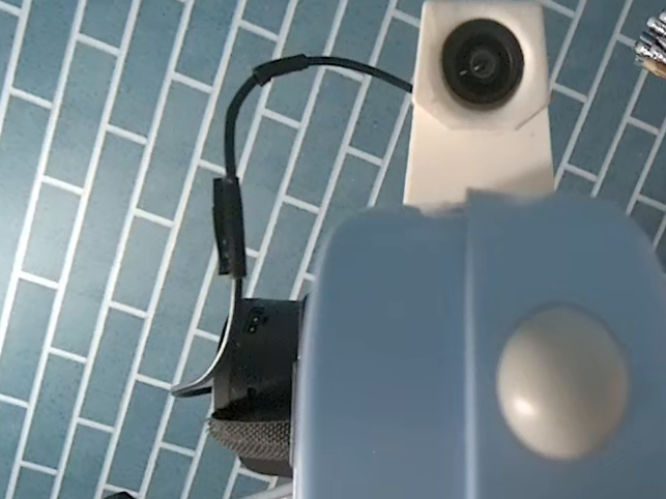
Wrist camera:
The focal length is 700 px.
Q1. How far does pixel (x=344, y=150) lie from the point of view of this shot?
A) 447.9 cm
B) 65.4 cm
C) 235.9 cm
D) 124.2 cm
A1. B) 65.4 cm

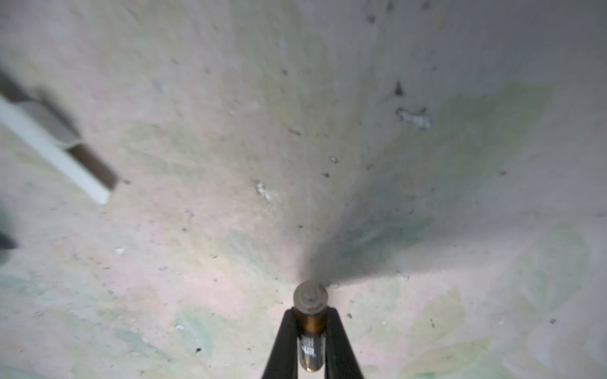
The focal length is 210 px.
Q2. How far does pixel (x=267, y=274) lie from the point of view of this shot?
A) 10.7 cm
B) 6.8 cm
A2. A) 10.7 cm

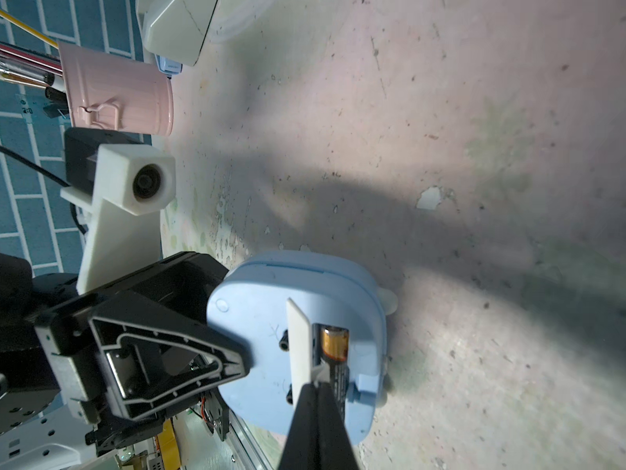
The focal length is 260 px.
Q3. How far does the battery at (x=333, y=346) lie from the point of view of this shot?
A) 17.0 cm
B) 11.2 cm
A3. B) 11.2 cm

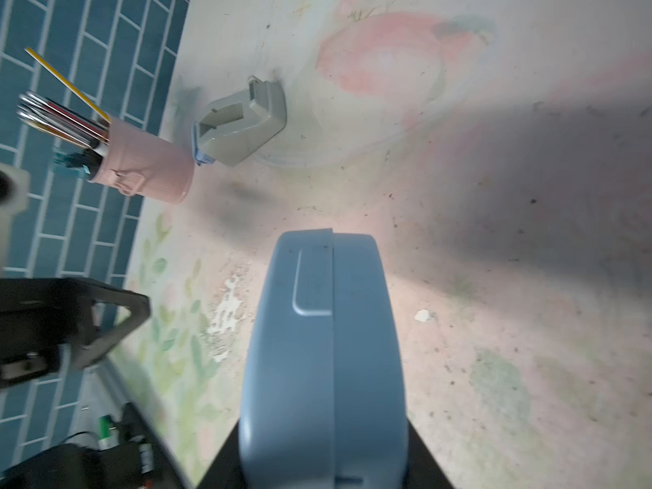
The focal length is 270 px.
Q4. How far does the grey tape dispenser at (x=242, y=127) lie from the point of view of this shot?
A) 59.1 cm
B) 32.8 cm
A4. B) 32.8 cm

